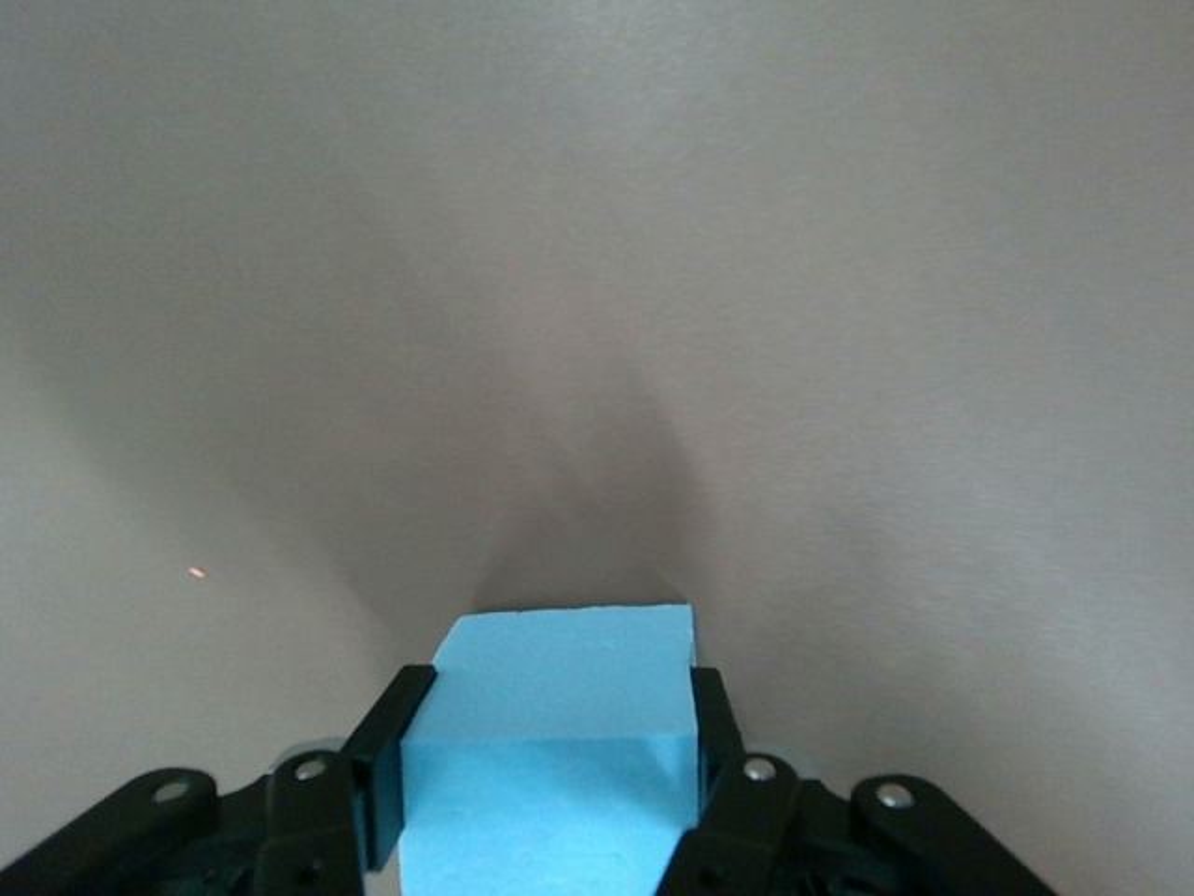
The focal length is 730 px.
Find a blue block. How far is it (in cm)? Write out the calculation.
Pixel: (549, 745)
Endpoints: (402, 750), (696, 750)
Size in pixels = 696 − 402 = 294 px
Real size ≈ 5.3 cm
Distance = focal length × real size / size in pixels = 730 × 5.3 / 294 = 13.2 cm
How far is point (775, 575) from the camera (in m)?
0.179
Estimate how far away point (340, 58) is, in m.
0.165
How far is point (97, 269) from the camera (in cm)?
18.0
